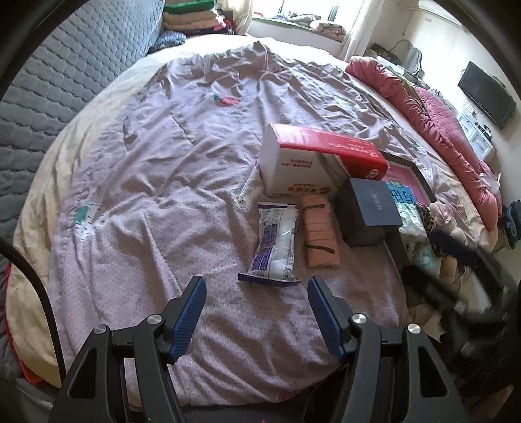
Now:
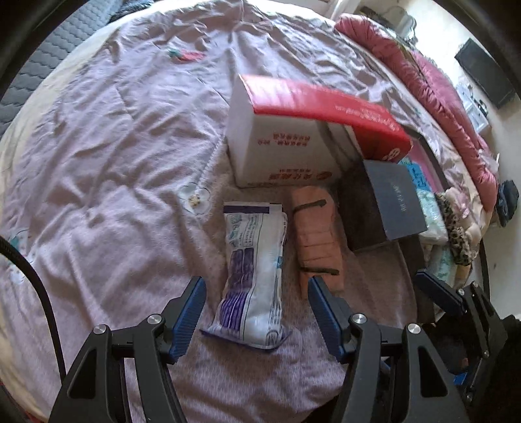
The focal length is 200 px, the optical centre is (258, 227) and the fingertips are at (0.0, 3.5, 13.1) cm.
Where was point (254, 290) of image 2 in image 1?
[277, 245]
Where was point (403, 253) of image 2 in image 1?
[389, 248]
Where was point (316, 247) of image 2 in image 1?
[318, 232]
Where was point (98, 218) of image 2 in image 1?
[170, 202]
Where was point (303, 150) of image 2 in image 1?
[309, 170]
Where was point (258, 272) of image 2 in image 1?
[279, 236]
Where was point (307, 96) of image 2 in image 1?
[311, 136]
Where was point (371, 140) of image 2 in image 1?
[354, 163]
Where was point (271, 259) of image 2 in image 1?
[288, 228]
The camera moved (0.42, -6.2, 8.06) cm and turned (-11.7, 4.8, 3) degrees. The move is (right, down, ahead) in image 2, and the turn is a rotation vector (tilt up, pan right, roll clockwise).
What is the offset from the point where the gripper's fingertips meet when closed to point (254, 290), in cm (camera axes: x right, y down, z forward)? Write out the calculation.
Match in image 1: (277, 245)
Lens distortion: small
Corrected for the turn = (277, 245) rotated by (11.7, -4.8, -3) degrees = (260, 203)
Disparity in y = 203 - 290 = -87 px
Pixels from centre = 203 - 227 = -24 px
Depth = (focal length · move down - pixels from centre · move ahead) / disparity = (200 · (-6.2) - (-24) · 8.06) / (-87) = (-1240 - (-193.44)) / (-87) = -1046.56 / (-87) = 12.0 cm
Right of the camera = (x - centre x) · depth / focal length = (254 - 258) · 12.0 / 200 = -0.2 cm
Down from the camera = (y - centre y) · depth / focal length = (290 - 227) · 12.0 / 200 = 3.8 cm
Offset = (right, down, depth) - fingertips = (-0.2, 3.8, 12.0) - (0.0, 3.5, 13.1) = (-0.2, 0.3, -1.1) cm
Between the fingers? yes
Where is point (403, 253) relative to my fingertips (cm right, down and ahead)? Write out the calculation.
Match in image 1: (389, 248)
Lens distortion: large, but it has little effect on this depth
Corrected for the turn = (389, 248) rotated by (11.7, -4.8, -3) degrees = (366, 201)
Disparity in y = 201 - 253 = -52 px
Pixels from centre = 201 - 227 = -26 px
Depth = (focal length · move down - pixels from centre · move ahead) / disparity = (200 · (-6.2) - (-26) · 8.06) / (-52) = (-1240 - (-209.56)) / (-52) = -1030.44 / (-52) = 19.8 cm
Right of the camera ≈ 17.8 cm
Down from the camera ≈ 3.2 cm
Offset = (right, down, depth) - fingertips = (17.8, 3.2, 19.8) - (0.0, 3.5, 13.1) = (17.8, -0.3, 6.7) cm
Between the fingers? no
